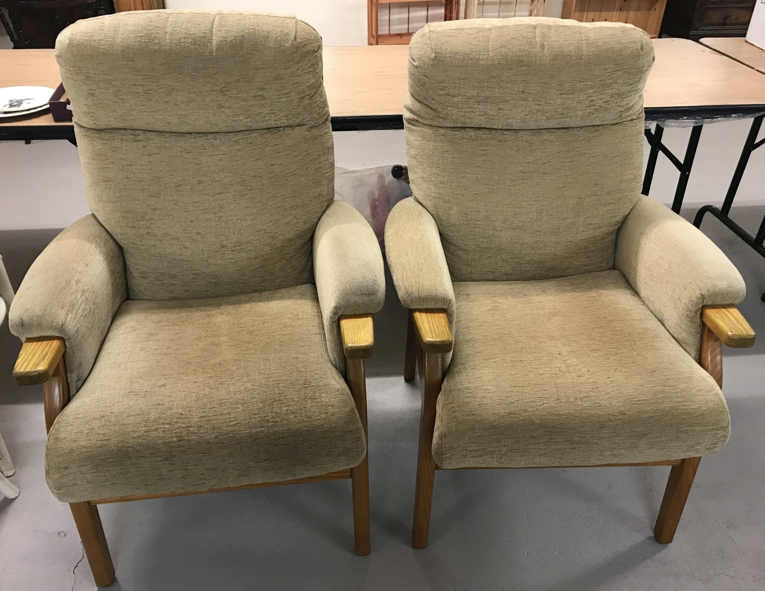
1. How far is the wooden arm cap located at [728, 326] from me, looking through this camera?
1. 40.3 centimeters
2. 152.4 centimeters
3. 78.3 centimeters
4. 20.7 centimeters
2
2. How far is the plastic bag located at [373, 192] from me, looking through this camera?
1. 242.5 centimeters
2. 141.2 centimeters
1
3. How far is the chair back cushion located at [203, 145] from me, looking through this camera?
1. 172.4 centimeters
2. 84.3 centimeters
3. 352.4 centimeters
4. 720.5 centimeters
1
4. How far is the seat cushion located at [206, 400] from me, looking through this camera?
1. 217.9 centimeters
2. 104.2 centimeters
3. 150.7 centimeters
3
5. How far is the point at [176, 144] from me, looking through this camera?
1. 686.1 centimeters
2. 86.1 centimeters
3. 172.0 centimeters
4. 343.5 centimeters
3
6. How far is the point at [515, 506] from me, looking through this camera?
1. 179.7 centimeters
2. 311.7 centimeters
1
